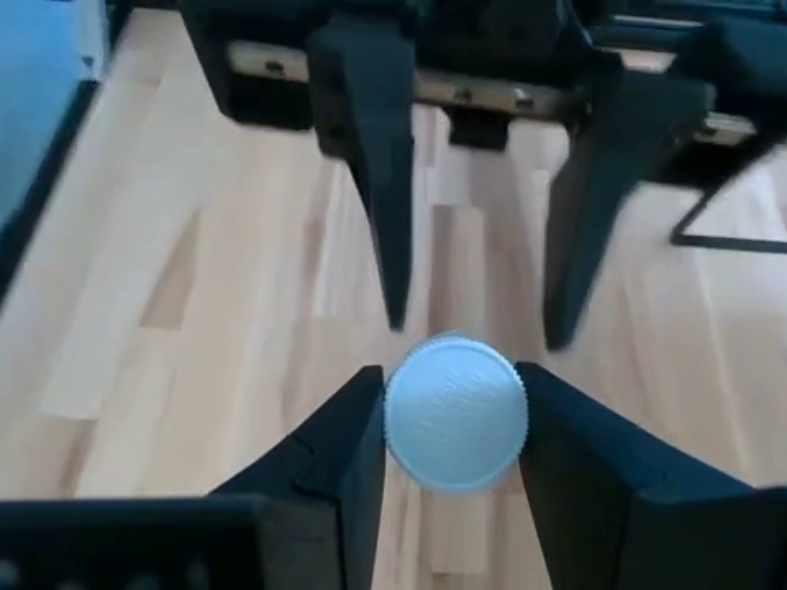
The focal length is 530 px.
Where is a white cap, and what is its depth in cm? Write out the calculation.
Position in the image: (454, 395)
Opposite edges: (455, 335), (455, 492)
Span in pixels = 492 - 335 = 157 px
True span ≈ 2.7 cm
Depth = focal length * true span / span in pixels = 530 * 2.7 / 157 = 9.1 cm
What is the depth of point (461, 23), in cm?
14.8
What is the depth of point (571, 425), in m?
0.077
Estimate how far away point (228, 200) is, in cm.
44.3
